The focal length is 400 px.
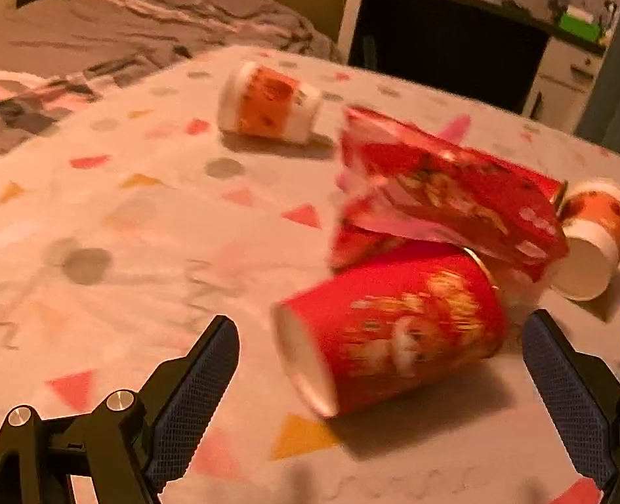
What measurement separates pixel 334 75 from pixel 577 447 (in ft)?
1.837

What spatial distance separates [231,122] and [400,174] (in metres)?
0.198

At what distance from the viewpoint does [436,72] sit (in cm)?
142.4

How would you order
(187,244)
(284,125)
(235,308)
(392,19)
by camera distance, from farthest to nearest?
(392,19) > (284,125) > (187,244) > (235,308)

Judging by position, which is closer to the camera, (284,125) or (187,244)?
(187,244)

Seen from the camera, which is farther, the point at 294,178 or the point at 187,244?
the point at 294,178

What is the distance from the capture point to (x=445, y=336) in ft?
0.499

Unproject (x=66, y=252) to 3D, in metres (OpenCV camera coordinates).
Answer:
(-0.155, 0.004, 0.219)

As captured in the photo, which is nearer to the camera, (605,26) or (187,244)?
(187,244)

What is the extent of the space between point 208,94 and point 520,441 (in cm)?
44.3

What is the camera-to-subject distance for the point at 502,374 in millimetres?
191

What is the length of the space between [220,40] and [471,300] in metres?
1.200

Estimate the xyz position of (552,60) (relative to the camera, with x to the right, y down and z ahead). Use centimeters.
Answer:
(80.0, -64.1, 105.1)

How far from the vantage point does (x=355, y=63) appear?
1.380 meters

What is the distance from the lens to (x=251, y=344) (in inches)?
7.64

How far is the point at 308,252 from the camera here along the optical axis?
250 millimetres

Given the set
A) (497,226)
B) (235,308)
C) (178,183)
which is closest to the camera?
(497,226)

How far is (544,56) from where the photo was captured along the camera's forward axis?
1.056 meters

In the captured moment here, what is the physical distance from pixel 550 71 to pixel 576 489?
1.370m

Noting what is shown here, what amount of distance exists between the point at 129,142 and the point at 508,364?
0.342 meters

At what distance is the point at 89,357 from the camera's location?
17.2cm

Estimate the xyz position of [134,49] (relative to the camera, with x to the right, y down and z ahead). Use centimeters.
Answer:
(-48.4, -50.4, 87.9)

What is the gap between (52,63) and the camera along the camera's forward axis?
0.793 metres
